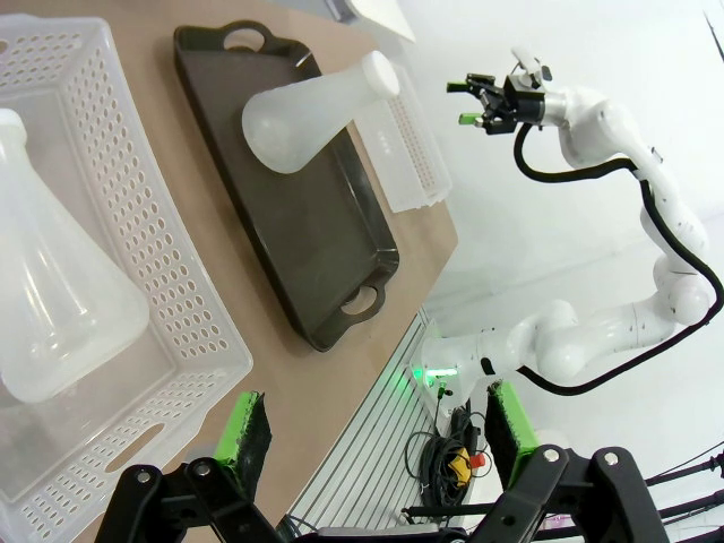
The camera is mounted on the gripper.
<question>How far does the point at column 42, row 48 lie from the point of view of this shot?</question>
<answer>Estimated at 18.7 cm.</answer>
<question>How far does the point at column 596, row 261 lie from the point of view of this shot?</question>
<answer>Estimated at 162.7 cm.</answer>
<question>How far does the point at column 277, row 518 lie from the point of view of this shot?</question>
<answer>Estimated at 34.1 cm.</answer>
<question>How far does the point at column 677, row 382 lie from the point of view of this shot?</question>
<answer>Estimated at 145.8 cm.</answer>
<question>How far does the point at column 189, row 353 lie from the point of view of this shot?</question>
<answer>Estimated at 29.3 cm.</answer>
<question>How far does the point at column 672, row 163 lie from the point of view of this shot?</question>
<answer>Estimated at 128.9 cm.</answer>
<question>How far is the point at column 596, row 261 located from the point at column 277, row 518?</question>
<answer>approx 173.7 cm</answer>
<question>Estimate the camera's range to the point at column 188, row 184.</question>
<answer>That's 36.1 cm.</answer>
